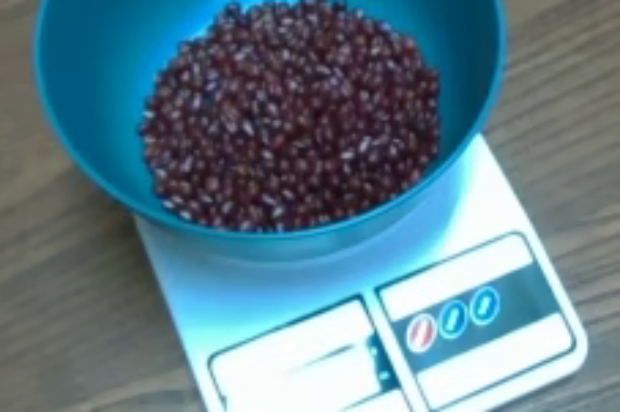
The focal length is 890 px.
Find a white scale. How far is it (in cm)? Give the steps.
Position in the image: (361, 345)
Endpoints: (192, 369), (534, 232)
Span in the image = √((534 - 192)² + (369 - 232)²) = 368 px
True span ≈ 15.2 cm
Depth = focal length · true span / span in the image = 890 · 15.2 / 368 = 36.8 cm
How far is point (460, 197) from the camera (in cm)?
37.8
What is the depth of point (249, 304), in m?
0.360
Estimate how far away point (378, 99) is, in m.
0.359
